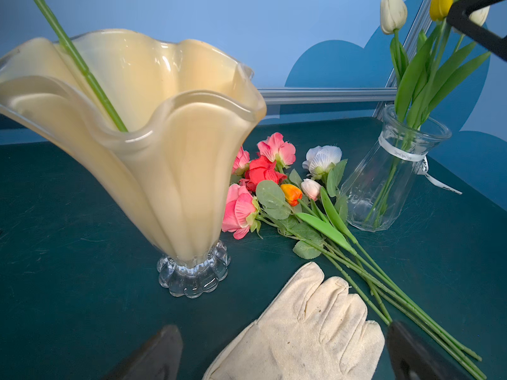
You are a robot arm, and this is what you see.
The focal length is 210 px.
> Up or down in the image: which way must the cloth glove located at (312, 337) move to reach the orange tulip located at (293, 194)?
up
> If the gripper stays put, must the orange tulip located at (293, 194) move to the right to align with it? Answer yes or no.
no
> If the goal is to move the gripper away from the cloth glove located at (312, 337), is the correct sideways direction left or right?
left
